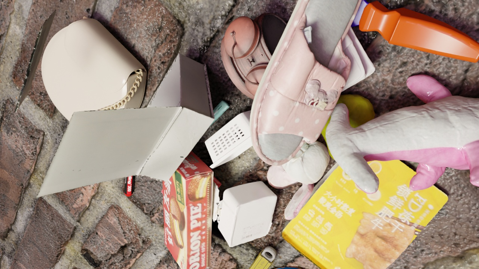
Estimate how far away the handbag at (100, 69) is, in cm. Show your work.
Edges: (41, 70), (145, 70)
True size: about 21.6 cm
Size in pixels = 145 - 41 = 104 px
Focal length: about 340 px
Distance from the camera = focal length * true size / size in pixels = 340 * 21.6 / 104 = 70.6 cm
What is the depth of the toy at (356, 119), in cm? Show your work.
Edges: (321, 134), (374, 112)
True size: about 9.0 cm
Size in pixels = sqrt((374 - 321)^2 + (134 - 112)^2) = 57 px
Distance from the camera = focal length * true size / size in pixels = 340 * 9.0 / 57 = 53.7 cm
